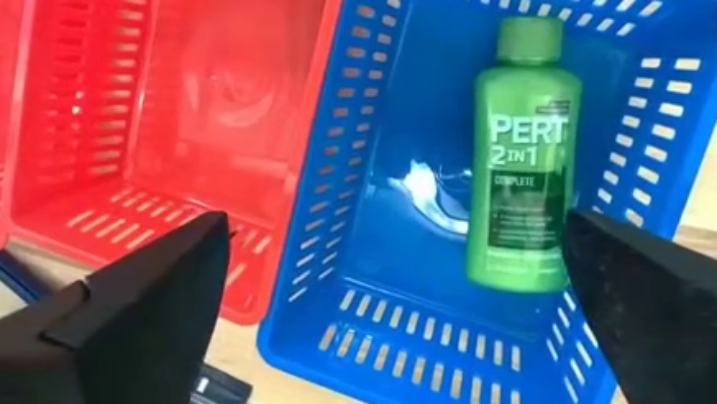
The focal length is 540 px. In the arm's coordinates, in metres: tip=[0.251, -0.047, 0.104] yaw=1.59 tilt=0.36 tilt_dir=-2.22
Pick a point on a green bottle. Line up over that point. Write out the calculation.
Green bottle: pixel (525, 155)
Spot straight below the gripper: (465, 160)
Gap right in the image ~ 0.023 m
Gap up in the image ~ 0.007 m
Image right, in the arm's axes = (cos(yaw), sin(yaw)) = (cos(1.59), sin(1.59)) = (-0.019, 1.000)
Image up, in the arm's axes = (-sin(yaw), cos(yaw)) = (-1.000, -0.019)
Move = gap right * image right + gap up * image up = 0.023 * (-0.019, 1.000) + 0.007 * (-1.000, -0.019) = (-0.007, 0.023) m
Goal = tip + move = (0.251, -0.047) + (-0.007, 0.023) = (0.244, -0.024) m
Distance to move = sqrt((-0.007)**2 + 0.023**2) = 0.024 m
Lined up to begin with (within 0.02 m)? 0.024 >= 0.02, so no
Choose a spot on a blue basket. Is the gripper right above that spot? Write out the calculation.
Blue basket: pixel (378, 102)
Spot straight below the gripper: (465, 160)
Gap right in the image ~ -0.035 m
Gap up in the image ~ 0.024 m
Image right, in the arm's axes = (cos(yaw), sin(yaw)) = (cos(1.59), sin(1.59)) = (-0.019, 1.000)
Image up, in the arm's axes = (-sin(yaw), cos(yaw)) = (-1.000, -0.019)
Move = gap right * image right + gap up * image up = -0.035 * (-0.019, 1.000) + 0.024 * (-1.000, -0.019) = (-0.023, -0.035) m
Goal = tip + move = (0.251, -0.047) + (-0.023, -0.035) = (0.228, -0.082) m
Distance to move = sqrt((-0.023)**2 + (-0.035)**2) = 0.042 m
Lined up (within 0.02 m)? 0.042 >= 0.02, so no
